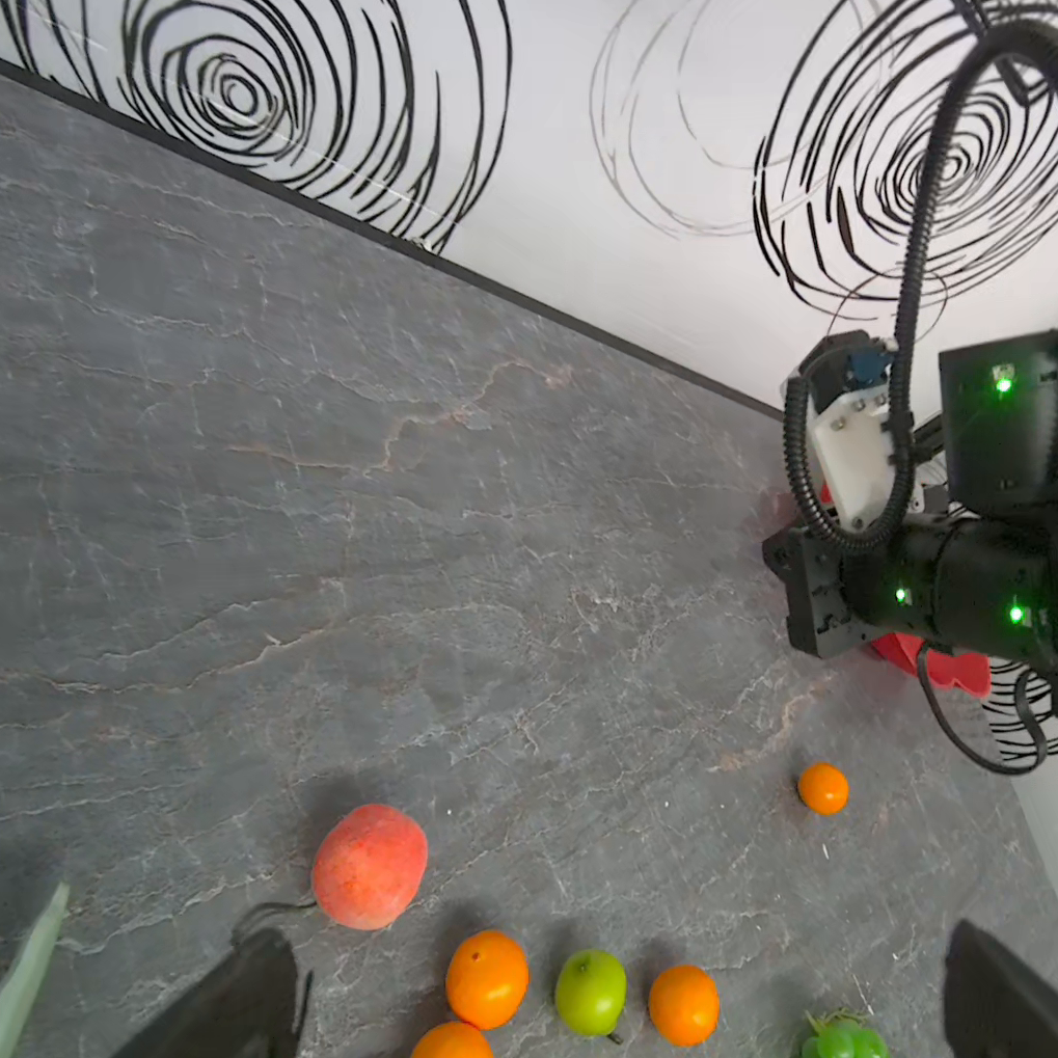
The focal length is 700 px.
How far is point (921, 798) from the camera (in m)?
0.58
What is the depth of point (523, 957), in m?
0.29
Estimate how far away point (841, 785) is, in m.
0.48
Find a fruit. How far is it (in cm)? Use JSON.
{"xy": [371, 860], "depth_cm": 25.7}
